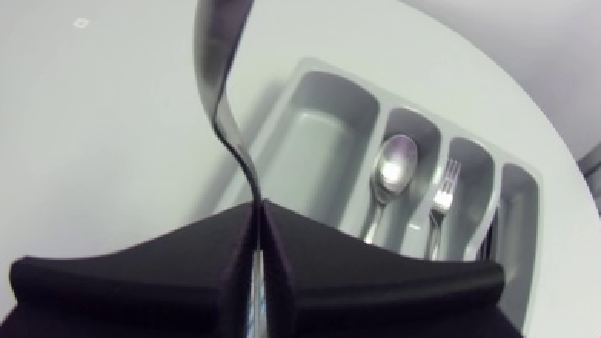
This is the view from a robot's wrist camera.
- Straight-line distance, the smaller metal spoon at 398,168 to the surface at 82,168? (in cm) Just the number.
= 29.3
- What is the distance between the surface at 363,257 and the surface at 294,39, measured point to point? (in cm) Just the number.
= 38.9
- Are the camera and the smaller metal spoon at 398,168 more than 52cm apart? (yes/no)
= no
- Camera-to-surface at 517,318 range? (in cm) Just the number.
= 25.0
